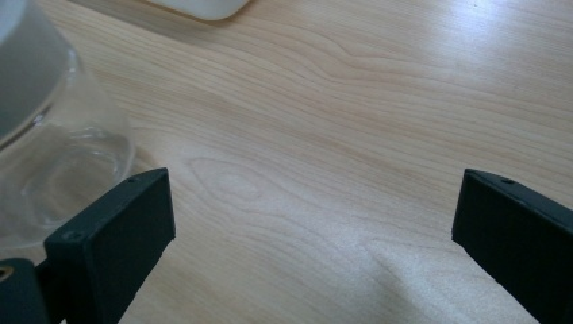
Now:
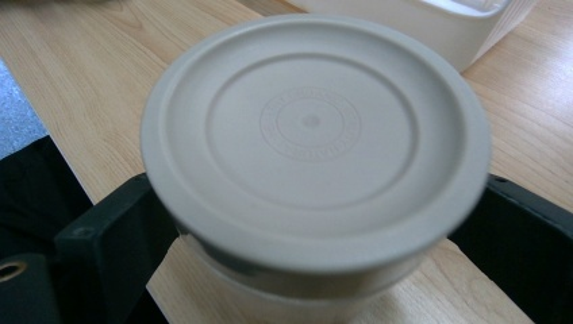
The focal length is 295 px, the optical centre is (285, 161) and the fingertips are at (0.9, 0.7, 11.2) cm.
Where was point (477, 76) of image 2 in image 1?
[257, 15]
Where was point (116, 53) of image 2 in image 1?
out of view
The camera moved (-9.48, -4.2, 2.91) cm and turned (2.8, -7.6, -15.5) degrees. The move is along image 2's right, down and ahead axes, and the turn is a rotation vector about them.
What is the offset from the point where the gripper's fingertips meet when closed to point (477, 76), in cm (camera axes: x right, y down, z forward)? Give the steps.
In image 1: (257, 15)
Lens distortion: small
Corrected for the turn = (257, 15) rotated by (-2.8, 7.6, 15.5) degrees = (333, 35)
Disparity in x = 333 - 477 = -144 px
Pixels from centre = 333 - 285 = 48 px
Depth = (focal length * move right - pixels from centre * move ahead) / disparity = (295 * (-9.48) - 48 * 2.91) / (-144) = (-2796.6 - 139.68) / (-144) = -2936.28 / (-144) = 20.4 cm
Right of the camera: about 13.4 cm
Down from the camera: about -6.0 cm
From the fingertips = (right, down, depth) - fingertips = (13.4, -6.0, 20.4) - (0.9, 0.7, 11.2) = (12.5, -6.7, 9.2) cm
Between the fingers? no
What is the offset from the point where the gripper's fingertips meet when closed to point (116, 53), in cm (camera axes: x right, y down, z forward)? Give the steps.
In image 1: out of view, so can't triangulate
Estimated depth: about 22.8 cm
Right of the camera: about -13.2 cm
Down from the camera: about -8.5 cm
From the fingertips = (right, down, depth) - fingertips = (-13.2, -8.5, 22.8) - (0.9, 0.7, 11.2) = (-14.1, -9.2, 11.6) cm
Between the fingers? no
